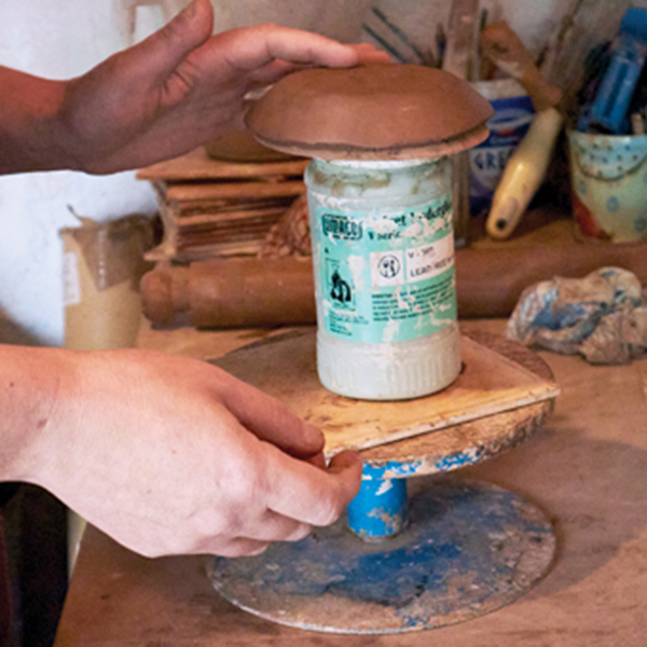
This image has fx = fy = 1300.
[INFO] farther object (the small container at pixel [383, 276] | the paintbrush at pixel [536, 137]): The paintbrush
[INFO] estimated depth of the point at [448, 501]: 88.5 centimetres
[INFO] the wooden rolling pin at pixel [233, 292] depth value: 111.8 centimetres
